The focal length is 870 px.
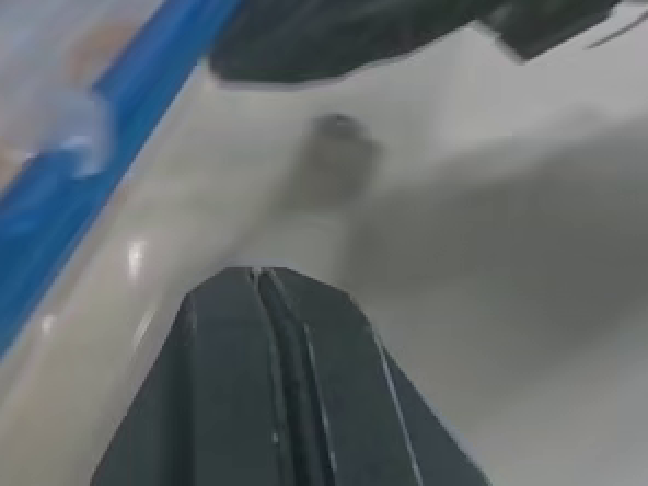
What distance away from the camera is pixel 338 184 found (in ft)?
0.80

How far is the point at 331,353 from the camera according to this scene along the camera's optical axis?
0.08 metres

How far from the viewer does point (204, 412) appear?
0.224 feet

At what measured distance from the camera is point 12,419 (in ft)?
0.55

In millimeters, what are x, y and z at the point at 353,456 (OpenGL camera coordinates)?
(2, -16, -67)

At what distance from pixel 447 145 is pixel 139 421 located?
20.5cm

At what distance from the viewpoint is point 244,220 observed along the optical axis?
22.8 centimetres

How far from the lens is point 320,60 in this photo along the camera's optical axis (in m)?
0.20

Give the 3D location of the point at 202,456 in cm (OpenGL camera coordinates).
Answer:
(-0.9, -1.6, -6.5)

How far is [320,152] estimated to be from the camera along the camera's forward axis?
25.5 cm

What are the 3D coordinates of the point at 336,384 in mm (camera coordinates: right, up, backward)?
(1, -12, -72)

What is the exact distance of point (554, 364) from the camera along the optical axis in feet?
0.68

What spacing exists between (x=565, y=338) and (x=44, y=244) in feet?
0.46

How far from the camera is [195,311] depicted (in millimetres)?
87

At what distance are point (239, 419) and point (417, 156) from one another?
198 mm

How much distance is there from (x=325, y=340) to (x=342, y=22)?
0.12 m

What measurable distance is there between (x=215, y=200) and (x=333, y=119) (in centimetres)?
5.5
